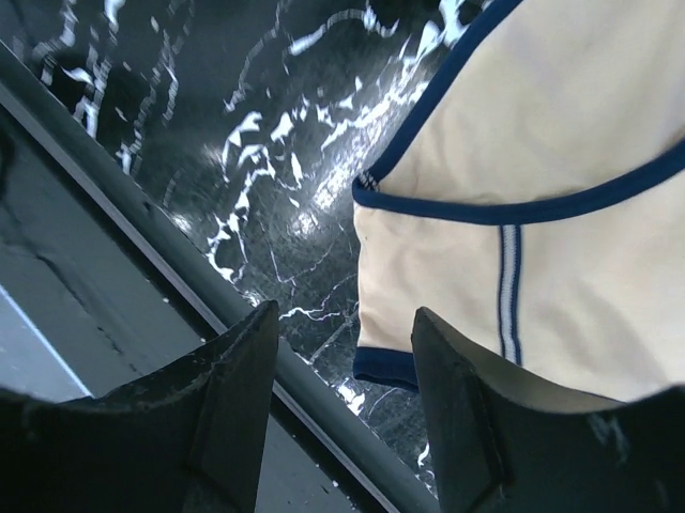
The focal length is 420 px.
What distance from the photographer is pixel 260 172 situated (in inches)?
8.25

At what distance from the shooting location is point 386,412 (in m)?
0.211

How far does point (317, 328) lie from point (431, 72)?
0.429 feet

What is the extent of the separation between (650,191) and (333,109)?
12.7 centimetres

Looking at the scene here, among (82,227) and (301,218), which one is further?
(82,227)

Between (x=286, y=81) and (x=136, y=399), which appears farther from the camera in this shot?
(x=286, y=81)

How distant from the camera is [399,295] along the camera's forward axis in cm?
19.1

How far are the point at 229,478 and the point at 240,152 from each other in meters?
0.162

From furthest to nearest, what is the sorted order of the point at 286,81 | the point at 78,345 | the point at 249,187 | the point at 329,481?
the point at 78,345
the point at 329,481
the point at 249,187
the point at 286,81

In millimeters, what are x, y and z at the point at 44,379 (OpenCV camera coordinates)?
(-242, 95, 331)

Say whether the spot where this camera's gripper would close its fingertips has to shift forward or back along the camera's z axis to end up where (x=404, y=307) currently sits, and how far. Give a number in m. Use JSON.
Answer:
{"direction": "forward", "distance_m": 0.043}

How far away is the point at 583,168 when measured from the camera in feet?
0.498

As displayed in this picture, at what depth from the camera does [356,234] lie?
18.8 cm

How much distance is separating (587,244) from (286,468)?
20.1 cm

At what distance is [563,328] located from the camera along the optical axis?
16.7cm

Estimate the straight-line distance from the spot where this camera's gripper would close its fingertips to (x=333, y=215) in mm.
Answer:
64

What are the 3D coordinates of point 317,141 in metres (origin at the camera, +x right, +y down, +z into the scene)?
(-0.014, -0.055, 0.193)

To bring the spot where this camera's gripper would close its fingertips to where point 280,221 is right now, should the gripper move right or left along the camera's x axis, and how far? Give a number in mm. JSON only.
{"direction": "left", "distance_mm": 31}

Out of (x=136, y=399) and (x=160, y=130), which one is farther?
(x=160, y=130)

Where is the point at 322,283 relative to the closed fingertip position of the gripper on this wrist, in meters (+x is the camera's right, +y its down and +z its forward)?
(-0.010, -0.008, 0.060)

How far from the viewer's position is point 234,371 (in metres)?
0.093

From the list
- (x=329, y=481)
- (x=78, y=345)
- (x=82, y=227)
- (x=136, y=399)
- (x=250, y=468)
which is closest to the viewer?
(x=136, y=399)

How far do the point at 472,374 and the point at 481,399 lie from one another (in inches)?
0.45

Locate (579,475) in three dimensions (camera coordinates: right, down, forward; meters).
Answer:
(0.027, 0.025, 0.048)

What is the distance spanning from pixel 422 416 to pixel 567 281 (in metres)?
0.093

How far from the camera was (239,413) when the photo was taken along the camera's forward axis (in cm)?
9.7

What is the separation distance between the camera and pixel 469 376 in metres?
0.085
